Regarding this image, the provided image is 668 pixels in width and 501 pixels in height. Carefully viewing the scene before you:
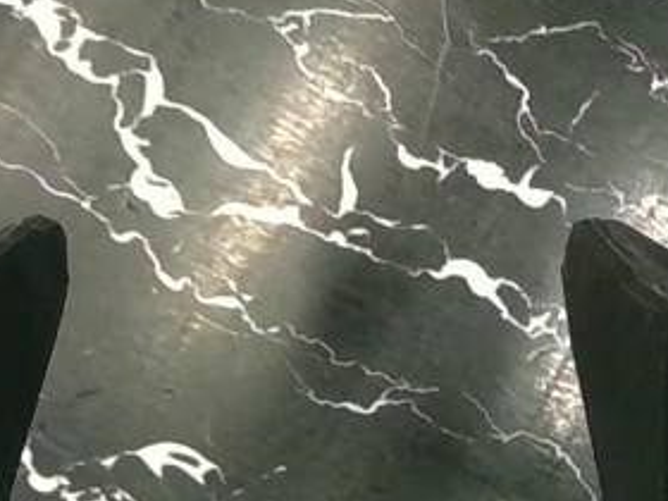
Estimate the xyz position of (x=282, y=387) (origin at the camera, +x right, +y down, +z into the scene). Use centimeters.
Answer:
(-1.7, 4.4, 31.9)

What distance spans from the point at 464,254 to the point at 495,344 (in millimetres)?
31

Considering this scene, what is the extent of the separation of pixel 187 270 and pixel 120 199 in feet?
0.109

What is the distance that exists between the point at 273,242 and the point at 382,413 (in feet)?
0.219

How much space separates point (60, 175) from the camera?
0.321 metres

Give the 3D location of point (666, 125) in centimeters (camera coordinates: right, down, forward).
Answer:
(11.0, -4.1, 30.3)

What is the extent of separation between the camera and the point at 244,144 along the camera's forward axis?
12.42 inches

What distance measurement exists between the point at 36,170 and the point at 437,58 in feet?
0.464

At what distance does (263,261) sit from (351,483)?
3.07 inches

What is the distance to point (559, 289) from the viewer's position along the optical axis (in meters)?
0.309

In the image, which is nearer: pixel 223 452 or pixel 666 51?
pixel 666 51

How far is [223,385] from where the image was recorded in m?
0.321

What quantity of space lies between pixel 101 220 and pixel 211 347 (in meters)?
0.056

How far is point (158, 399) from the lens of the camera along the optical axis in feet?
1.059

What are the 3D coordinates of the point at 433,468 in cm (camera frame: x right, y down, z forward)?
(3.2, 7.0, 31.6)

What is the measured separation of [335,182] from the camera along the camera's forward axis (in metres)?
0.314

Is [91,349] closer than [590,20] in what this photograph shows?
No

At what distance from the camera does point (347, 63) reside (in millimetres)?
311

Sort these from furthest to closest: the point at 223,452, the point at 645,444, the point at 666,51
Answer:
the point at 223,452 → the point at 666,51 → the point at 645,444

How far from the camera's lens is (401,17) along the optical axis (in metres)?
0.309

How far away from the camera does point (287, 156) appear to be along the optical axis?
1.032ft

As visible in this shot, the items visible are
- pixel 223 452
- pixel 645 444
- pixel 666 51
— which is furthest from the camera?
pixel 223 452

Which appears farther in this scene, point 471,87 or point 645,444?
point 471,87
